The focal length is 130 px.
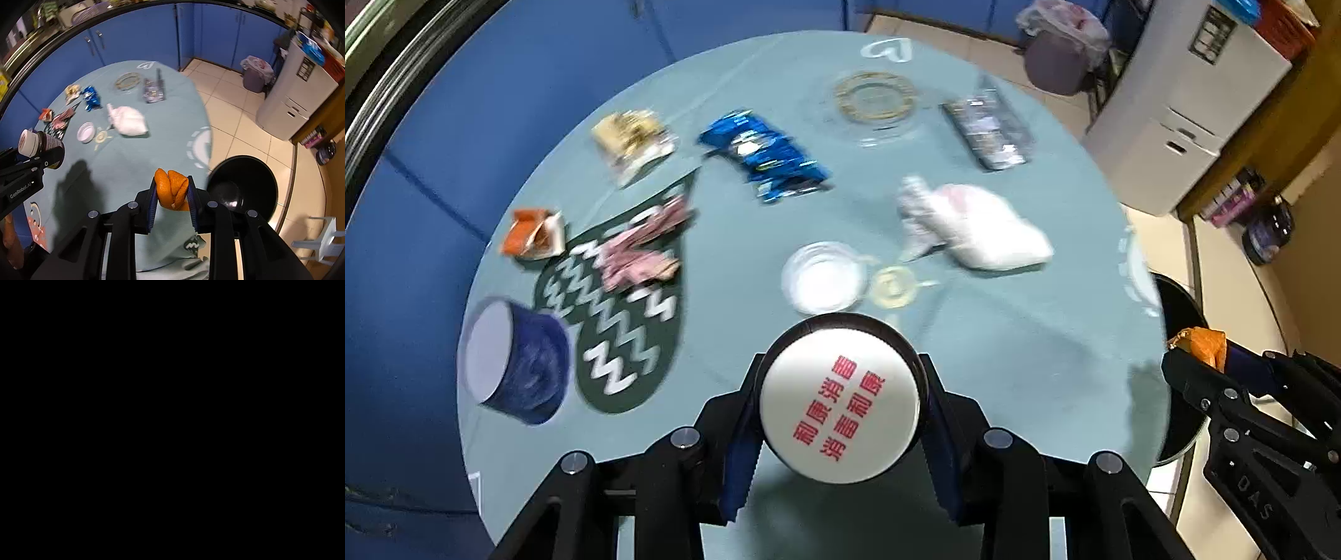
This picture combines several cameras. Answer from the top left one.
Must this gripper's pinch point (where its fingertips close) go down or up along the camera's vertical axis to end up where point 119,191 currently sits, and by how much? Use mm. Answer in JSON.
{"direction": "down", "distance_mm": 26}

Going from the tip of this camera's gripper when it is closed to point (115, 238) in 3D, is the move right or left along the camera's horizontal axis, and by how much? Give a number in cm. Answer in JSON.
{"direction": "left", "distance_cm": 2.8}

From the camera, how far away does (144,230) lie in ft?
0.197

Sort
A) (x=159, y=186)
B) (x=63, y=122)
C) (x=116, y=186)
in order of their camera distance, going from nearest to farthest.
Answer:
1. (x=159, y=186)
2. (x=116, y=186)
3. (x=63, y=122)

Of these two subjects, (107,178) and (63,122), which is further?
(63,122)

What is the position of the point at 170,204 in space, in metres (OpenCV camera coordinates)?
(-0.001, 0.047, 0.099)

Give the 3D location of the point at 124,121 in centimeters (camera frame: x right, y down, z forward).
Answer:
(-7.4, -3.8, 19.1)

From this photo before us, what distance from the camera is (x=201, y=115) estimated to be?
0.686 feet

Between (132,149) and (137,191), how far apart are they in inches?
2.44

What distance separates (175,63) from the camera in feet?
3.457

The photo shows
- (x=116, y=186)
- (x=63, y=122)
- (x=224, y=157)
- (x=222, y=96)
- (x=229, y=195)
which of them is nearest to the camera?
(x=116, y=186)

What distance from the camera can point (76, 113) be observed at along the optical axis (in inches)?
9.82

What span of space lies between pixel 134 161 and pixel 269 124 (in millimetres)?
999

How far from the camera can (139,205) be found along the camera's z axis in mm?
74

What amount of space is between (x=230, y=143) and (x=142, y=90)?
74.4cm

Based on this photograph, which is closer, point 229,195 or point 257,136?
point 229,195

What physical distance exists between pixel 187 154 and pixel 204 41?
4.755 ft

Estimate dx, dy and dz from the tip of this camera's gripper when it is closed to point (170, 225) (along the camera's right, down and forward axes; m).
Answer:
(-0.004, 0.061, 0.012)

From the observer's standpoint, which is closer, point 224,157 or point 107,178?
point 107,178

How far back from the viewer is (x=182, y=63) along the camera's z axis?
3.790 feet

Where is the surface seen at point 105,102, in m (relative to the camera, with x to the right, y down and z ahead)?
(-0.145, -0.094, 0.249)

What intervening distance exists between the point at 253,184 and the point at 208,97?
32.92 inches

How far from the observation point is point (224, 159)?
791mm

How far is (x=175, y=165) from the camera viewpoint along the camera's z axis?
0.576 feet

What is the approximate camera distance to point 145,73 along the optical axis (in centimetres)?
28.1

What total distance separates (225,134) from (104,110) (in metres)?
0.810

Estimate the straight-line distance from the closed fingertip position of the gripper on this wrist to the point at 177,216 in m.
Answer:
0.053
